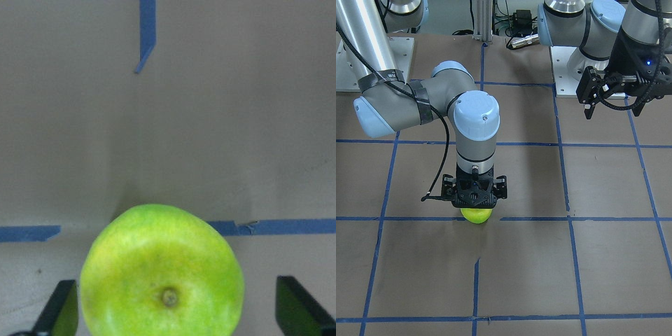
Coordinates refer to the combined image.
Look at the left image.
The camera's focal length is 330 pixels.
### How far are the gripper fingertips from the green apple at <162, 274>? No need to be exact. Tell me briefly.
I'd put it at 0.01 m.

